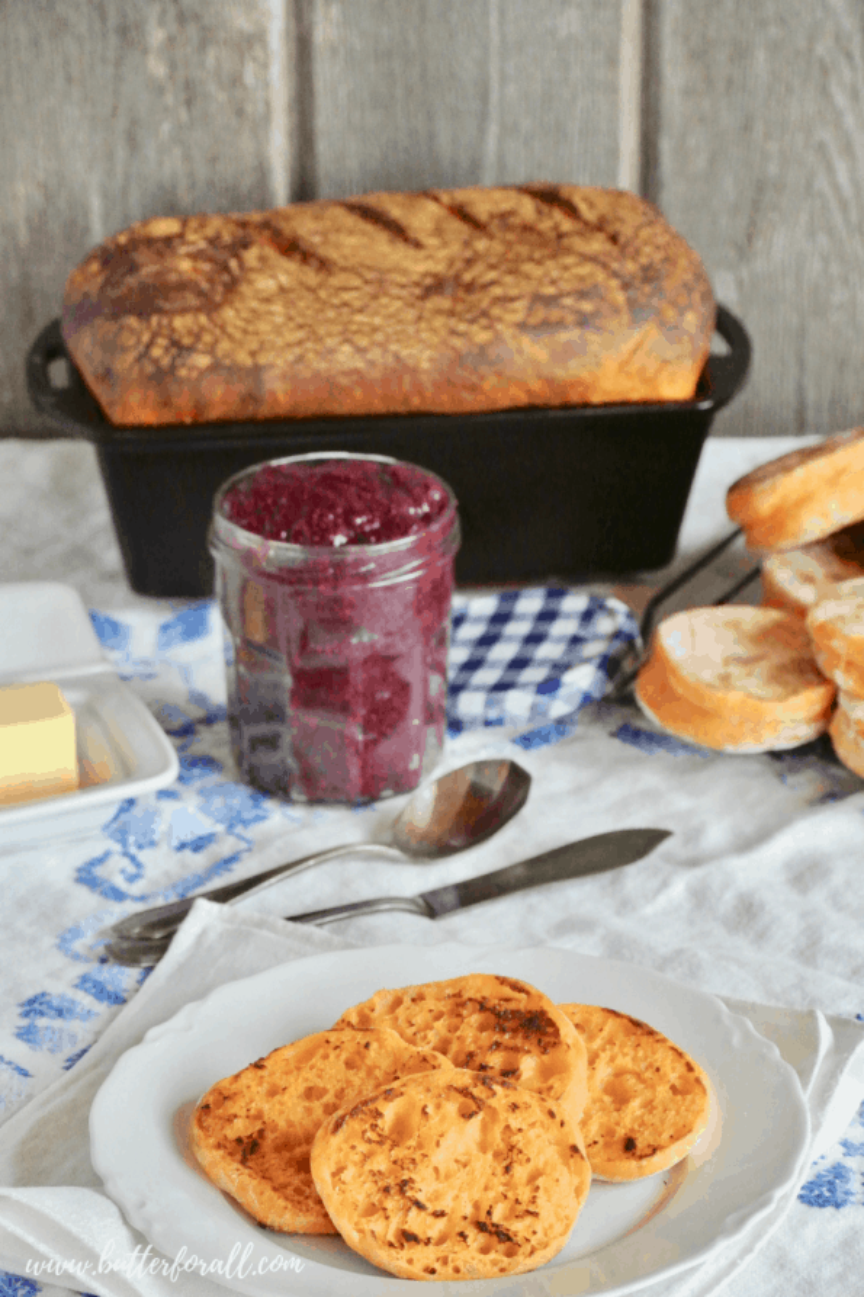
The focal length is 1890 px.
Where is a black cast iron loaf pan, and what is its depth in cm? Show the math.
Location: (485, 458)
Edges: (61, 434), (689, 475)
Size in pixels = sqrt((689 - 61)^2 + (475 - 434)^2) = 629 px
Real size ≈ 25.1 cm
Depth = focal length * real size / size in pixels = 1890 * 25.1 / 629 = 75.4 cm
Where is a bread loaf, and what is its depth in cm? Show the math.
Location: (389, 307)
Edges: (63, 324), (707, 294)
Size in pixels = sqrt((707 - 63)^2 + (324 - 294)^2) = 645 px
Real size ≈ 25.5 cm
Depth = focal length * real size / size in pixels = 1890 * 25.5 / 645 = 74.7 cm
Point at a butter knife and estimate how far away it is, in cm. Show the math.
Location: (465, 891)
Edges: (112, 960), (670, 834)
Size in pixels = sqrt((670 - 112)^2 + (960 - 834)^2) = 572 px
Real size ≈ 18.2 cm
Depth = focal length * real size / size in pixels = 1890 * 18.2 / 572 = 60.1 cm
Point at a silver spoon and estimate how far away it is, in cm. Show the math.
Location: (407, 835)
Edges: (111, 937), (529, 783)
Size in pixels = sqrt((529 - 111)^2 + (937 - 783)^2) = 445 px
Real size ≈ 14.9 cm
Depth = focal length * real size / size in pixels = 1890 * 14.9 / 445 = 63.3 cm
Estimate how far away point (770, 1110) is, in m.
0.490
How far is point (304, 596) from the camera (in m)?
0.612
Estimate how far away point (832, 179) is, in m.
0.943
